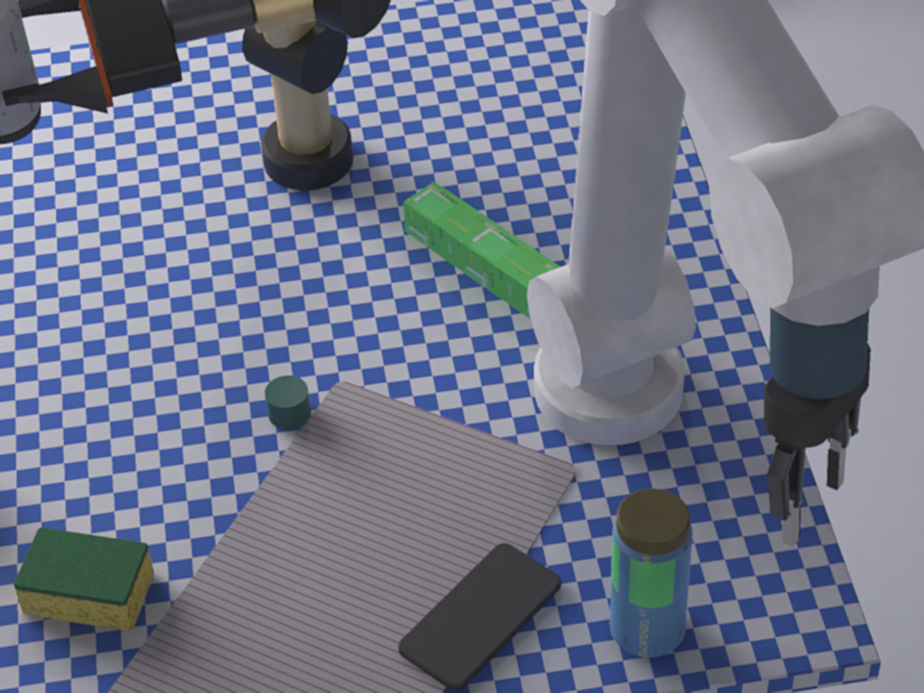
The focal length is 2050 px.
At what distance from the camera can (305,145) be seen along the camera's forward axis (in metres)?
2.037

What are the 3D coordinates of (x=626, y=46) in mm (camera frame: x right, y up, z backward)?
(119, 217, -1487)

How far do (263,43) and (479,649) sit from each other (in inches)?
25.31

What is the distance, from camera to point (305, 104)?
199.9 centimetres

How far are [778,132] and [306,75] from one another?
726 mm

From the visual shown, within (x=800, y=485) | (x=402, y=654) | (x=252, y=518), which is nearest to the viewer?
(x=800, y=485)

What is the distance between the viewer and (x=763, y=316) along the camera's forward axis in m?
3.201

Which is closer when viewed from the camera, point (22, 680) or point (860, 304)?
point (860, 304)

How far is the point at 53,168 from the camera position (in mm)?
2096

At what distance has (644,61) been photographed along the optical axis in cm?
149.5

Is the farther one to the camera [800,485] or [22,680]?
[22,680]

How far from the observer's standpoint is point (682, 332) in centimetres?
176.5

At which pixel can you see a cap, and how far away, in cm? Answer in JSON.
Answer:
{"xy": [288, 402], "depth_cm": 182.2}

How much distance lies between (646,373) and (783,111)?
1.683 ft

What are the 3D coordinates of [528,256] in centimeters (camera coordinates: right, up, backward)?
(6.3, 8.4, -192.6)

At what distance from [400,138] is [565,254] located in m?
0.241

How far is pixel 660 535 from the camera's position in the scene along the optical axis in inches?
61.29

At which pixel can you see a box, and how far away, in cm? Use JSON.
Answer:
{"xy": [474, 244], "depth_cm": 193.9}

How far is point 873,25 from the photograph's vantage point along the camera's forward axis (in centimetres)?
368.6
